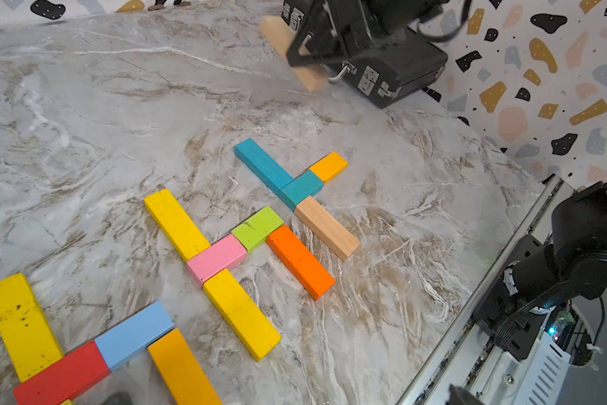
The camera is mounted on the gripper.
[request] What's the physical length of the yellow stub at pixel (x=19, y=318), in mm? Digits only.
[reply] 86
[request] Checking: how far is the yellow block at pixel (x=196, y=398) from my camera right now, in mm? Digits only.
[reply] 264
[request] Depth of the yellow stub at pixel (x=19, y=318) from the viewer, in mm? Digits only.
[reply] 265
